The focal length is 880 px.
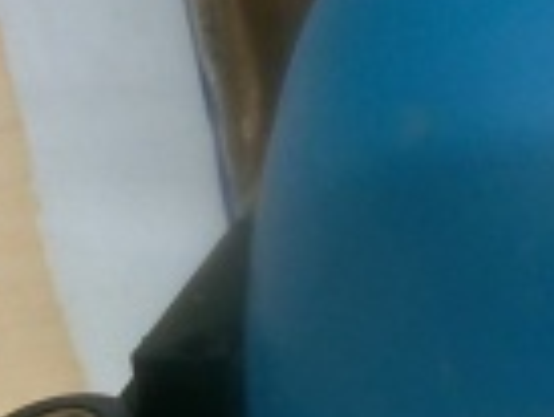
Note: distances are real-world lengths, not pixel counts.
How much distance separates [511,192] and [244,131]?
3.9 cm

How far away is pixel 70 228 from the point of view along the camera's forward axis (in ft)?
1.076

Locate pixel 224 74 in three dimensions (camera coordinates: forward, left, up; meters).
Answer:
(0.111, 0.006, 0.016)

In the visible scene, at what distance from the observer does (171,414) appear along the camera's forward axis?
8.2 cm

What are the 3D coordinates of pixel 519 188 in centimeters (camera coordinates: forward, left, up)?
(6.6, -1.9, 0.2)

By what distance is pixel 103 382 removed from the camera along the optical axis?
343 mm

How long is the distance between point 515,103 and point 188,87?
0.237 meters

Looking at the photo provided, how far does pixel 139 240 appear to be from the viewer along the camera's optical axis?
0.322m

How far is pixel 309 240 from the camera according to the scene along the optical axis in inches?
2.92

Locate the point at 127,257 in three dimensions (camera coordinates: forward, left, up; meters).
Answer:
(0.325, 0.050, -0.017)

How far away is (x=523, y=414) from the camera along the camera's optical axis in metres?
0.061

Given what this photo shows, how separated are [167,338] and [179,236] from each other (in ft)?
0.768

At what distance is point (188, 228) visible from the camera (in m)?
0.315

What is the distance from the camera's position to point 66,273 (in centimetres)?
33.6

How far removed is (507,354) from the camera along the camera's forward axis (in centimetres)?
6.3

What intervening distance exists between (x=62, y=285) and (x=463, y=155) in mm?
286
